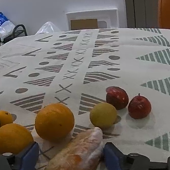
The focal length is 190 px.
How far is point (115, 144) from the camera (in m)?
0.172
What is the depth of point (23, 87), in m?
0.273
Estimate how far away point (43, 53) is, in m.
0.378
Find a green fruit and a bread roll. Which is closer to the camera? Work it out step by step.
Green fruit: at (102, 114), depth ≈ 18.4 cm
Bread roll: at (73, 162), depth ≈ 14.4 cm
Compare the depths: 14.4 < 18.4
Closer: bread roll
